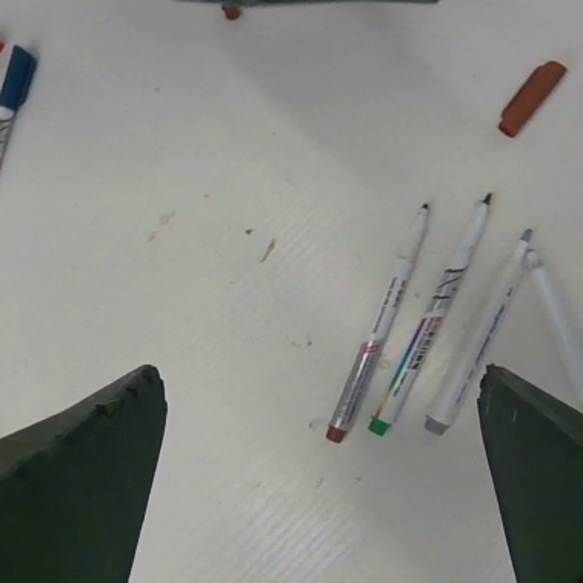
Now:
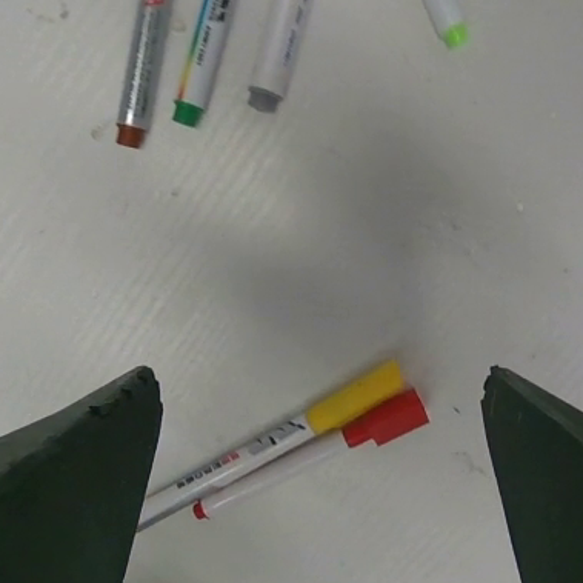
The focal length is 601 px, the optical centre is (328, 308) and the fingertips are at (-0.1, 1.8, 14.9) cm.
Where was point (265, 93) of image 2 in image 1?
[437, 422]
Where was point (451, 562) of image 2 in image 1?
out of view
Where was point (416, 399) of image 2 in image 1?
out of view
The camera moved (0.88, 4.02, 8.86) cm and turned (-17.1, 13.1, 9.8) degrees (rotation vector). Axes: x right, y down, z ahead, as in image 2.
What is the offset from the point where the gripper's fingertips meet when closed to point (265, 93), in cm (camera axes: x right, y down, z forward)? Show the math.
Match in image 1: (437, 422)
Lens distortion: small
With the camera's turn undone = (437, 422) rotated by (17.1, -13.1, -9.8) degrees = (300, 233)
Parallax in y = 233 - 93 = 140 px
Pixels from centre = 233 - 308 = -75 px
Depth = (focal length · move down - pixels from centre · move ahead) / parallax = (601 · 4.02 - (-75) · 8.86) / 140 = (2416.02 - (-664.5)) / 140 = 3080.52 / 140 = 22.0 cm
Right of the camera = (x - centre x) · depth / focal length = (265 - 328) · 22.0 / 601 = -2.3 cm
Down from the camera = (y - centre y) · depth / focal length = (93 - 308) · 22.0 / 601 = -7.9 cm
From the fingertips = (right, down, depth) - fingertips = (-2.3, -7.9, 22.0) - (-0.1, 1.8, 14.9) = (-2.2, -9.7, 7.1) cm
Would the fingertips close on that exact spot? no
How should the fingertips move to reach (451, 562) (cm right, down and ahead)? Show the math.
Match in image 1: out of view, so can't triangulate
Depth by eye ≈ 26.0 cm
Right of the camera = (x - centre x) · depth / focal length = (451 - 328) · 26.0 / 601 = 5.3 cm
Down from the camera = (y - centre y) · depth / focal length = (562 - 308) · 26.0 / 601 = 11.0 cm
From the fingertips = (right, down, depth) - fingertips = (5.3, 11.0, 26.0) - (-0.1, 1.8, 14.9) = (5.4, 9.2, 11.1) cm
Would the fingertips close on that exact spot? no
